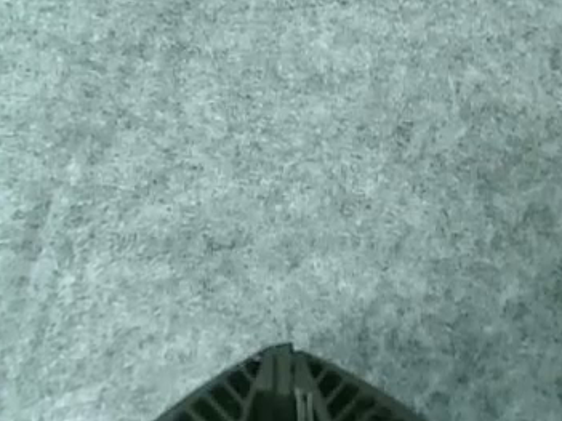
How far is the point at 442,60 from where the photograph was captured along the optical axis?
7.36 inches

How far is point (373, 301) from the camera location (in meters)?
0.164

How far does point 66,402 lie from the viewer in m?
0.158

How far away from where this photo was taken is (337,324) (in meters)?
0.162

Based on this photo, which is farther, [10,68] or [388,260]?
[10,68]

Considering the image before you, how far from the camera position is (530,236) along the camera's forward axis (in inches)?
6.65

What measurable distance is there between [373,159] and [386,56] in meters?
0.029

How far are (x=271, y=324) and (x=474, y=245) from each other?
0.169 feet

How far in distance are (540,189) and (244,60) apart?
0.081 meters

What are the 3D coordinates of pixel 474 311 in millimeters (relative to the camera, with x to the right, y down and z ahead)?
(45, 23, 163)

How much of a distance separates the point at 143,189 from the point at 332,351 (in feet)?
0.195

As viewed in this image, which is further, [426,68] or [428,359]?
[426,68]

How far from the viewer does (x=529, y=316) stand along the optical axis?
16.2 cm

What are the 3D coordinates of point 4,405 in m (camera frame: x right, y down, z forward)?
(-0.059, 0.042, 0.158)

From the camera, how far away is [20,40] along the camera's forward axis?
19.2 centimetres

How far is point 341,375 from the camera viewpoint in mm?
115

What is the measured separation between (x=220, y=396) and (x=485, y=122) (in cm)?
10.3

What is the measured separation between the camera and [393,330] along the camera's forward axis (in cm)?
16.2

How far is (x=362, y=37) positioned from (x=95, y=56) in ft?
0.224

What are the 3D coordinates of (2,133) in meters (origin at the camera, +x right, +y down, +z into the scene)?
(-0.067, -0.018, 0.182)

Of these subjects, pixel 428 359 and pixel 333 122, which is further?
pixel 333 122
